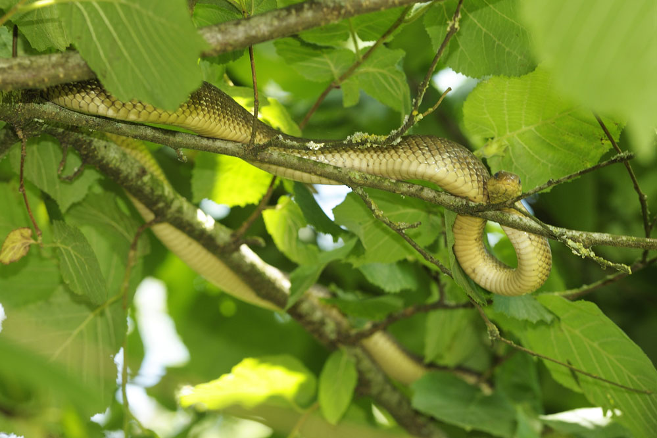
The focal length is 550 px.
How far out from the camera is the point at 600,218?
5.10 metres

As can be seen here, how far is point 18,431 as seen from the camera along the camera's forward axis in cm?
236

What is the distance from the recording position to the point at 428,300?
3492mm

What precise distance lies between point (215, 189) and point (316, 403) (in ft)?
4.91

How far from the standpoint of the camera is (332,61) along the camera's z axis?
103 inches

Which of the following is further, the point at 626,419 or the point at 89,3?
the point at 626,419

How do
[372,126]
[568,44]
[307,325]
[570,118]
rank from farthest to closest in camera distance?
[372,126], [307,325], [570,118], [568,44]

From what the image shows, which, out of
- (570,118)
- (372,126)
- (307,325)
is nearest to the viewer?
(570,118)

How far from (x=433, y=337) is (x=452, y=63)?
174 cm

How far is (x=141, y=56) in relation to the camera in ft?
4.52

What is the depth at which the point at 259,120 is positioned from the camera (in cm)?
269

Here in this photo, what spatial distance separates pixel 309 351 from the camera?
169 inches

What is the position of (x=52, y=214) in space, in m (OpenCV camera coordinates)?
(-1.40, -0.03, 2.79)

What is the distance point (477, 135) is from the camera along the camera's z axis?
2543mm

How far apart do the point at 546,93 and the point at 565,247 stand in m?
2.47

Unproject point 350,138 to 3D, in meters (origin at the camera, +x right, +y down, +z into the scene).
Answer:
(0.08, -0.28, 1.94)

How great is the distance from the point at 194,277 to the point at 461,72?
2806 mm

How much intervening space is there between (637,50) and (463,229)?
5.19 ft

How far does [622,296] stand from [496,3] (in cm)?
372

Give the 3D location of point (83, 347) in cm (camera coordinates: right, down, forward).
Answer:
(-119, 62, 266)

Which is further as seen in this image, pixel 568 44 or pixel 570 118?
pixel 570 118

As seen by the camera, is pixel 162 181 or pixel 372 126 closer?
pixel 162 181

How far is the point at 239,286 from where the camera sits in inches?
136
